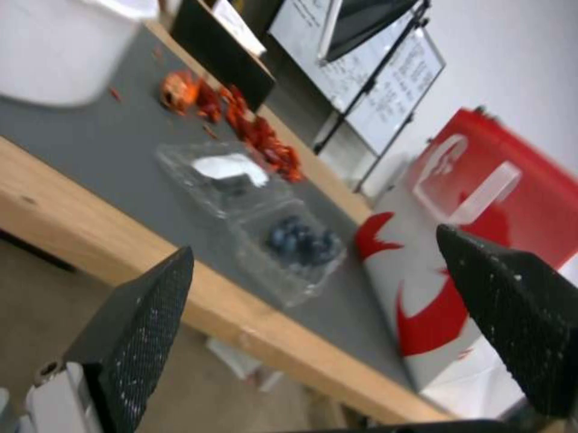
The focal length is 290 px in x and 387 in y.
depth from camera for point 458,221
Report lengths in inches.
About 15.8 inches
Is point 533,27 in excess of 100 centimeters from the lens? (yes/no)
Yes
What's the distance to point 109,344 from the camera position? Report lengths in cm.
About 7.0 centimeters
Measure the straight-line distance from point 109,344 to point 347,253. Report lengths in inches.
About 20.5 inches
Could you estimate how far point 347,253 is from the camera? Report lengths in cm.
About 56.6 centimeters
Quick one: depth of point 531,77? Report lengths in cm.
About 284.8 centimeters
